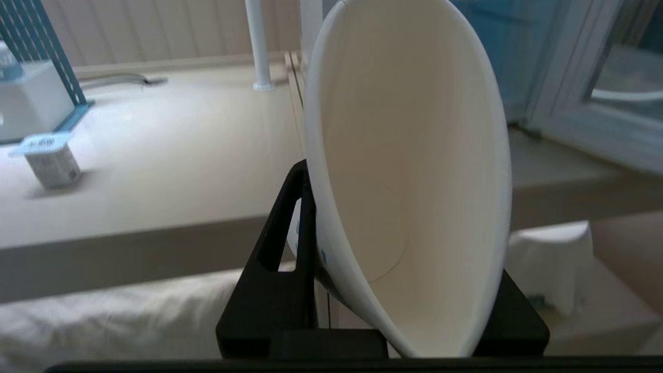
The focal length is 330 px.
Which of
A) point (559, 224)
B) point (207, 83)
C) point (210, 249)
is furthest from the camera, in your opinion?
point (207, 83)

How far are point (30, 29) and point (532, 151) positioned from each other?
0.924 metres

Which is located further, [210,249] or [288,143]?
[288,143]

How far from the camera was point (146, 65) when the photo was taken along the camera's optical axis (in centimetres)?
93.6

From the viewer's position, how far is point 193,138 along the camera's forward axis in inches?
23.54

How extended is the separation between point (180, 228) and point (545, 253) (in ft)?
2.415

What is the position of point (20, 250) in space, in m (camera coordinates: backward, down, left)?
(-0.388, 0.074, 0.360)

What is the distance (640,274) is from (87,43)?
5.147ft

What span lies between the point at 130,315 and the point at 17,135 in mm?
390

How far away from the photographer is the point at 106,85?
86.2cm

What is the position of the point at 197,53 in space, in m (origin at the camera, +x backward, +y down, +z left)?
(-0.946, -0.377, 0.380)

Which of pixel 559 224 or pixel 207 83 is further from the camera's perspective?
pixel 207 83

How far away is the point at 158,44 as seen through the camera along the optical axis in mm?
915

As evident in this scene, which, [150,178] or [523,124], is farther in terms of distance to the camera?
[523,124]

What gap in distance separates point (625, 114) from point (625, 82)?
0.046 m

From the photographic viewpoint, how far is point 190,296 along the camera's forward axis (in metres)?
0.687

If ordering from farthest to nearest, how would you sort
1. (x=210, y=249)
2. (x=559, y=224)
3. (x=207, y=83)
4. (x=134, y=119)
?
(x=207, y=83), (x=134, y=119), (x=559, y=224), (x=210, y=249)

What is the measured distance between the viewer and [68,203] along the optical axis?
44.8 cm

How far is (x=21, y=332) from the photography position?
66.0 centimetres

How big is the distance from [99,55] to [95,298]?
0.636 metres

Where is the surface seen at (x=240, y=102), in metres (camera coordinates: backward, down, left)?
(-0.733, -0.184, 0.200)

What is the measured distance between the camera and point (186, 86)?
2.735 feet

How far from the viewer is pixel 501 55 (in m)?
0.601
